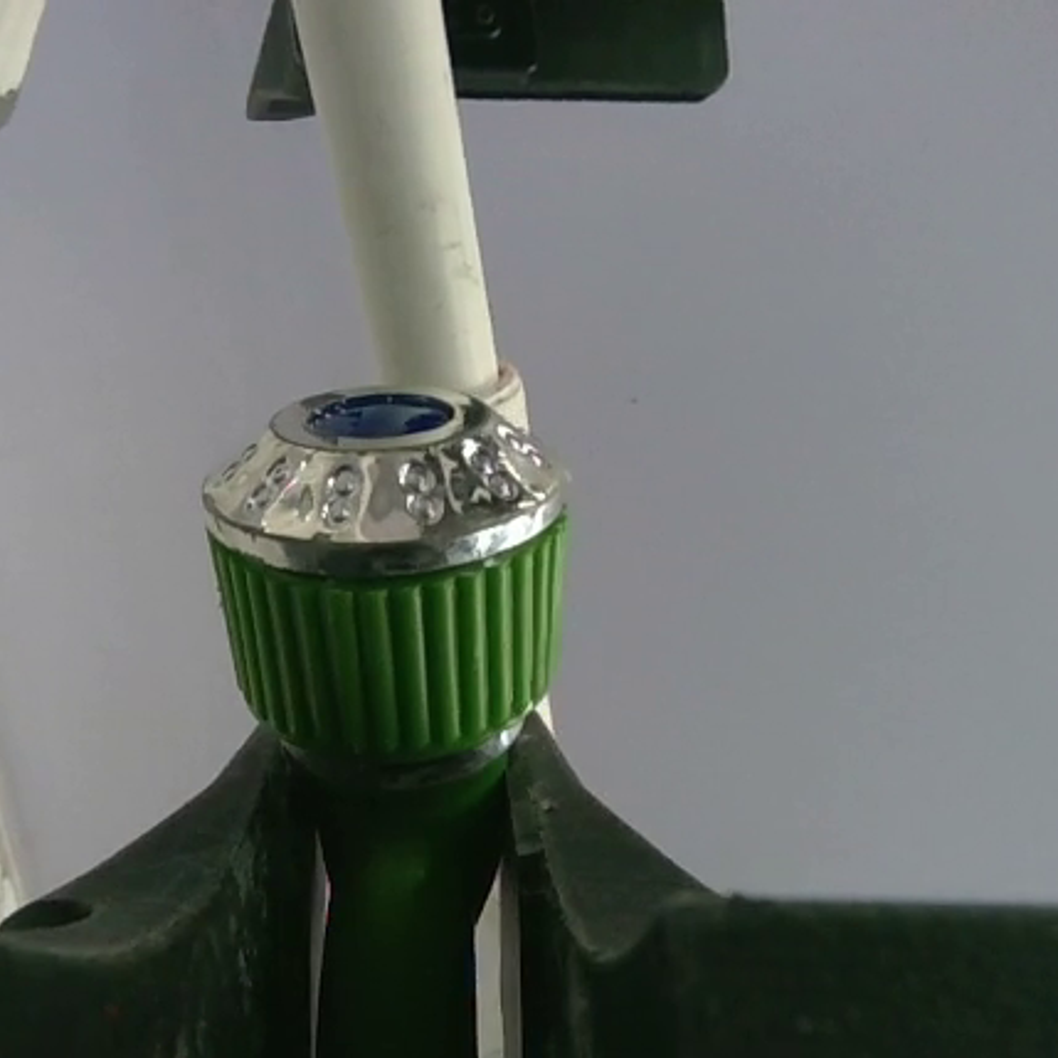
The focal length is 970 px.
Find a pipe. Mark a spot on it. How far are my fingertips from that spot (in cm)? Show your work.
Where the fingertips would meet: pixel (413, 725), depth ≈ 14.9 cm
Pipe: pixel (376, 55), depth ≈ 16.0 cm
Ahead = object depth - fingertip depth = 16.0 - 14.9 = 1.1 cm
Right of the fingertips ≈ -0.7 cm
Down from the fingertips ≈ -11.0 cm
Straight-line distance = √(ahead² + right² + down²) = √(1.1² + (-0.7)² + (-11.0)²) = 11.1 cm
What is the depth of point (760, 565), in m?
0.651
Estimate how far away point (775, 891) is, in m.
0.691
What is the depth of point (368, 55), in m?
0.160
